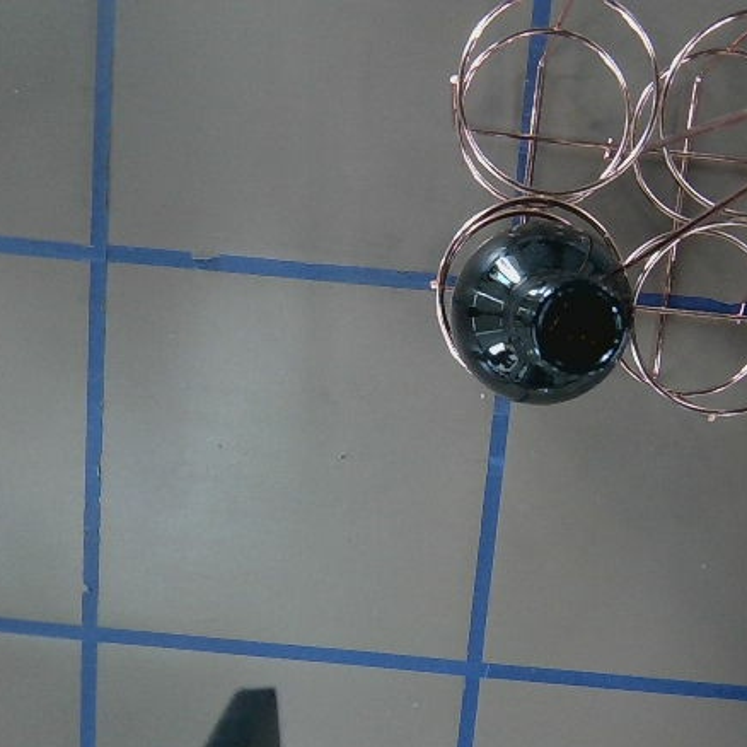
gripper-frame up/down to the bottle at <541, 311>: up 8.0 cm
L/R of the bottle at <541, 311> w.r.t. gripper: right
the bottle at <541, 311> along-axis distance ahead of gripper: 5.9 cm
